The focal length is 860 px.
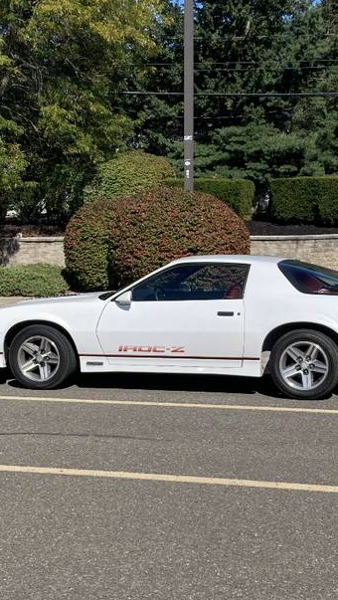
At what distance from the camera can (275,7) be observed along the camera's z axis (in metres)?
40.7

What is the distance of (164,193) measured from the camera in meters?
17.1

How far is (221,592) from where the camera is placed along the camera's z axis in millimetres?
3832

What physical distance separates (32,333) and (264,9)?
35.6 metres

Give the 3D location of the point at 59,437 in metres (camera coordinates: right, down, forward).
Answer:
(-0.87, 1.08, 6.75)

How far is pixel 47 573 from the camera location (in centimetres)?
408

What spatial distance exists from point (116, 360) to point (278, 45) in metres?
35.5

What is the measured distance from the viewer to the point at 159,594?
12.6 feet

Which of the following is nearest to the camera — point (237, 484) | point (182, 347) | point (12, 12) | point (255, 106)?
point (237, 484)

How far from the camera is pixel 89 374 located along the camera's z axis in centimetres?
977

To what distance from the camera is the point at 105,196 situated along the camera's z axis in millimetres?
24649

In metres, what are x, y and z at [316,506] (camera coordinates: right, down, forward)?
(0.87, 1.22, 4.98)

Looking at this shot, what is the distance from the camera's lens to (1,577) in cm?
404

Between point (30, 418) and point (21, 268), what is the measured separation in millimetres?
11645

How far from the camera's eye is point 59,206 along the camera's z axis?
1082 inches

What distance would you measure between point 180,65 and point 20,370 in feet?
117

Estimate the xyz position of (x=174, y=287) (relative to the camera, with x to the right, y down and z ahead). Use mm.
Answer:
(55, -129, 8621)

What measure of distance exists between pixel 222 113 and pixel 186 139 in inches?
918

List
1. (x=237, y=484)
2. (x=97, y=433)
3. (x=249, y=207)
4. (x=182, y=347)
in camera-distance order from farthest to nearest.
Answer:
(x=249, y=207) > (x=182, y=347) > (x=97, y=433) > (x=237, y=484)

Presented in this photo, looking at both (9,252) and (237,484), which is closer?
(237,484)

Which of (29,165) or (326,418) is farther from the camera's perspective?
(29,165)

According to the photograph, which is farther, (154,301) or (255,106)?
(255,106)

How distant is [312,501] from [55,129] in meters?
19.0
